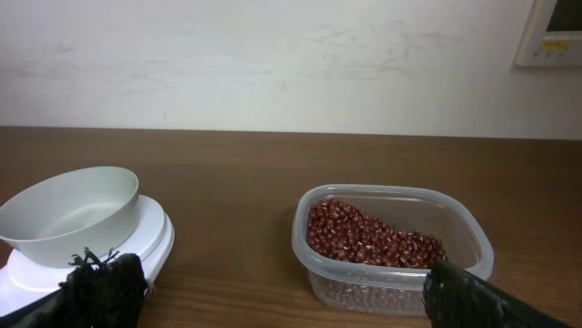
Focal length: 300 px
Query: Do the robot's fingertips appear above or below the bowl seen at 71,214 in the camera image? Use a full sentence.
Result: The robot's fingertips appear below the bowl seen at 71,214 in the camera image.
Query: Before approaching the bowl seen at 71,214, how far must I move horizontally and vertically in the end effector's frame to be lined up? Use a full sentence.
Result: The sideways and vertical offset from the gripper's axis to the bowl seen at 71,214 is 9.7 in left and 4.6 in down.
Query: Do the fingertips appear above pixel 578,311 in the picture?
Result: Yes.
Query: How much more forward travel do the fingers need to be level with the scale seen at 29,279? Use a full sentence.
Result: Ignoring sideways offset, the scale seen at 29,279 is ahead of the fingertips along the approach axis by 4.9 in.
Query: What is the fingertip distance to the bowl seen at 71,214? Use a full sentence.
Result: Measured at the fingertips, my distance to the bowl seen at 71,214 is 13.3 in.
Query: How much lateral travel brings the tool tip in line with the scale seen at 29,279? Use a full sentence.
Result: The arm's lateral step to align the jaws with the scale seen at 29,279 is 9.3 in left.
